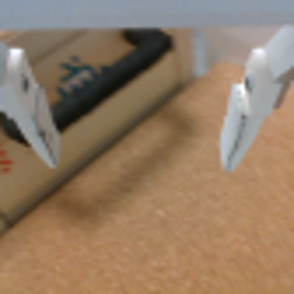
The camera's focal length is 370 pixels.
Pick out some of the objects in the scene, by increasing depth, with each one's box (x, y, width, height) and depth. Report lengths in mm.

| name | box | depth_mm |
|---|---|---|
| black plastic handle | [4, 28, 168, 116] | 438 |
| cardboard box | [0, 32, 192, 196] | 482 |

